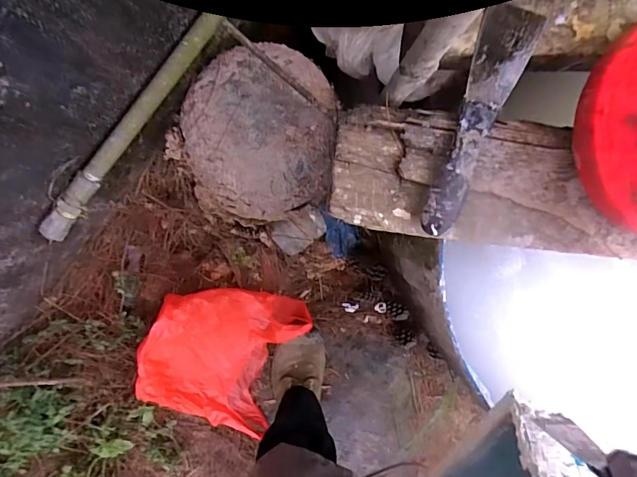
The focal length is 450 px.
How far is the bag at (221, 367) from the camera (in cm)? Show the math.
Edges: (135, 380), (268, 425)
True size ≈ 25.9 cm
Apparent size = √((268 − 135)² + (425 − 380)²) = 140 px
Depth = focal length × true size / apparent size = 450 × 25.9 / 140 = 83.2 cm
